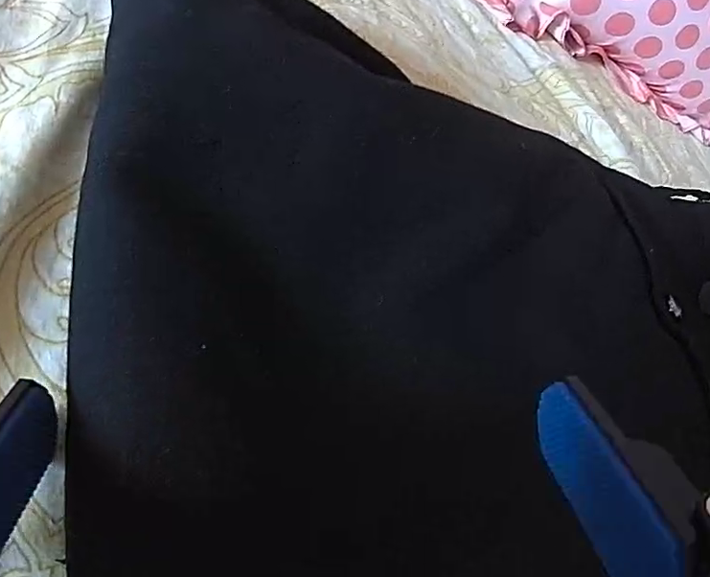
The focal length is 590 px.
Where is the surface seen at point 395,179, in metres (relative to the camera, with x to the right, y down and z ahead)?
(0.012, -0.031, 0.165)

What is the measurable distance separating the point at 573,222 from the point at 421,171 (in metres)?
0.07

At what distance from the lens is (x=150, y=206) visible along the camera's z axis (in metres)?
0.12

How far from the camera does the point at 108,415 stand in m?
0.11

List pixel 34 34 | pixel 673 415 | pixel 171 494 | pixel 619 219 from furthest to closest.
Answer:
pixel 619 219, pixel 673 415, pixel 34 34, pixel 171 494

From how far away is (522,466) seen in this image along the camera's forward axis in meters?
0.15

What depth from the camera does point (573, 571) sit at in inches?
5.45

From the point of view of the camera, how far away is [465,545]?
0.430 ft

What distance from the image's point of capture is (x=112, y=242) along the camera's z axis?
11.9cm

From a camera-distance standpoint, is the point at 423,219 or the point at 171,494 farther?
the point at 423,219

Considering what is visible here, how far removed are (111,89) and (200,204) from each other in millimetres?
41

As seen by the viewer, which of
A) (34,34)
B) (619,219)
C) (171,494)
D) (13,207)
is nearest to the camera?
(171,494)

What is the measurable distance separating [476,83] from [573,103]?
0.343 ft

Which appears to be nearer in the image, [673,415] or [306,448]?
[306,448]

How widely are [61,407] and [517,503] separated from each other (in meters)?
0.11

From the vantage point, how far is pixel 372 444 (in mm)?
133

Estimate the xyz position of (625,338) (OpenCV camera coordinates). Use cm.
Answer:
(9.8, 2.0, 19.8)

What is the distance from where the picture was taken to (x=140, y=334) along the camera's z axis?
11.4 centimetres

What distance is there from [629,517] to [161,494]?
0.08 metres

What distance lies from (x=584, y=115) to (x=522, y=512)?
303 millimetres

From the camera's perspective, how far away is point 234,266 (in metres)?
0.13

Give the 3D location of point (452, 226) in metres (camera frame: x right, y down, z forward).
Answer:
(0.029, -0.018, 0.172)
